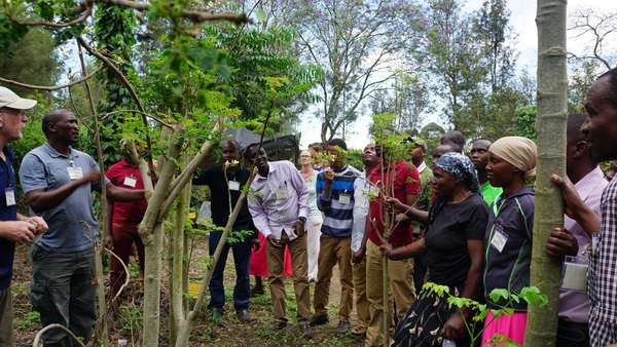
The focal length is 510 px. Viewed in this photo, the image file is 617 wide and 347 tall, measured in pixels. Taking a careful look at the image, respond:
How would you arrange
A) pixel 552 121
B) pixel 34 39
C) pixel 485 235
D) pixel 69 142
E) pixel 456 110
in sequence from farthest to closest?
pixel 456 110 → pixel 34 39 → pixel 69 142 → pixel 485 235 → pixel 552 121

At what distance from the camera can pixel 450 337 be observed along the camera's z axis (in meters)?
2.90

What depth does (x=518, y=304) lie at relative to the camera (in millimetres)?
2451

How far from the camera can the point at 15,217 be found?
309cm

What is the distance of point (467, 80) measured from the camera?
88.3 ft

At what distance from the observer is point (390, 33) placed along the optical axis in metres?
24.3

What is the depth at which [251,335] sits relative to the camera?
17.4 feet

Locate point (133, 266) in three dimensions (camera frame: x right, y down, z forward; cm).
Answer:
(-191, 101, 558)

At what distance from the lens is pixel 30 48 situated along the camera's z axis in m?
13.8

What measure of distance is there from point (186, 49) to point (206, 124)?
1.65 metres

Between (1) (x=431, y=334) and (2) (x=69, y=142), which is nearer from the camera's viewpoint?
(1) (x=431, y=334)

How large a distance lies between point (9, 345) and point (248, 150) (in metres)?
2.94

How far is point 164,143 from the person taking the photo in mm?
2471

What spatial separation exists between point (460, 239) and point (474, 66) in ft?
85.5

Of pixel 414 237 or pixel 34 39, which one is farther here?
pixel 34 39

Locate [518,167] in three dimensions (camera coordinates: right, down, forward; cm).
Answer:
(110, -3, 268)

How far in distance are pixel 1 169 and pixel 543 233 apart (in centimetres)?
288

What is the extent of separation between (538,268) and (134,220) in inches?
184

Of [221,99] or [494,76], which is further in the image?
[494,76]

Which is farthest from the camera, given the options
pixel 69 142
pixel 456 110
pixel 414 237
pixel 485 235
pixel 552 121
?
pixel 456 110

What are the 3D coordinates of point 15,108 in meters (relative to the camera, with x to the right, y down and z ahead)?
(-1.69, -0.38, 2.96)

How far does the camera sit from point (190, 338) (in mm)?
5043

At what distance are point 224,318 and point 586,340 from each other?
4.39 meters
